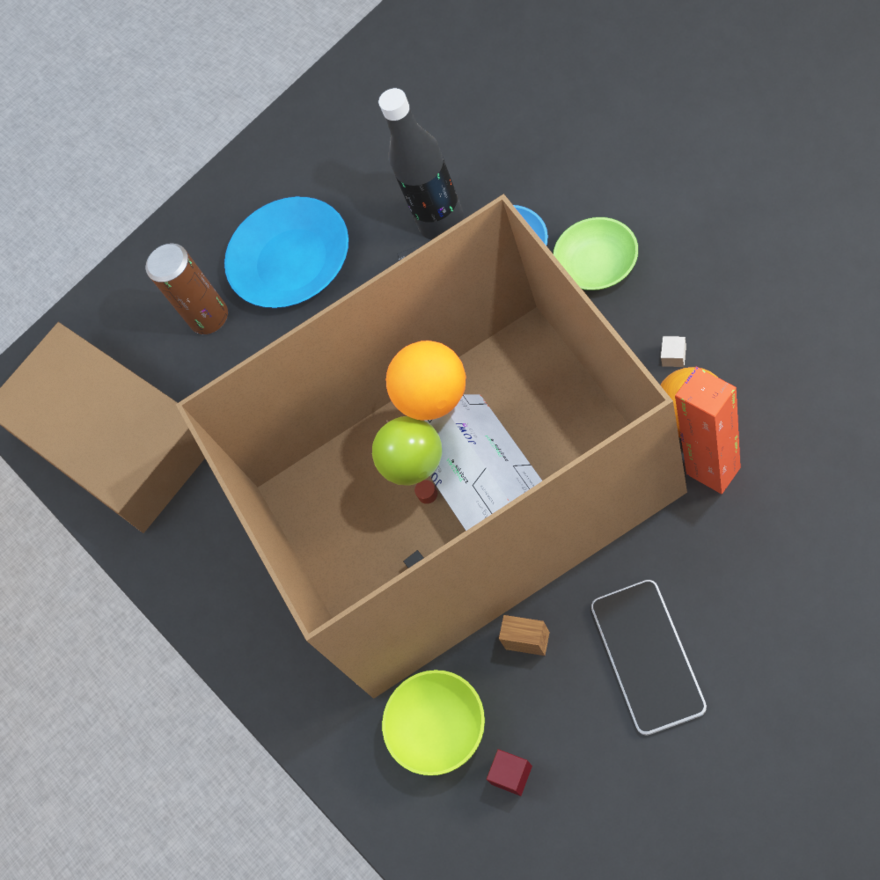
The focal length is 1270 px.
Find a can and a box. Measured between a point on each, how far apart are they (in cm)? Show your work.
Can: at (187, 289), depth ≈ 150.0 cm
Box: at (100, 426), depth ≈ 148.9 cm
Gap in the image plane ≈ 19.1 cm
Depth gap = 150.0 - 148.9 = 1.1 cm
Distance = √(gap in the image plane² + depth gap²) = √(19.1² + 1.1²) = 19.1 cm
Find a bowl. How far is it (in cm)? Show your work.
Pixel: (597, 253)
Edges: (576, 223), (622, 279)
Apparent span = √((622 - 576)² + (279 - 223)²) = 72 px
Actual span ≈ 9.0 cm
Distance from the camera = focal length · actual span / apparent span = 1270 · 9.0 / 72 = 158.8 cm
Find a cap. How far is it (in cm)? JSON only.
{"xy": [426, 492], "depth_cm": 140.7}
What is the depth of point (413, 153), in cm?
143.1
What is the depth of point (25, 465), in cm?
157.2
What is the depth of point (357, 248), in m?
1.594
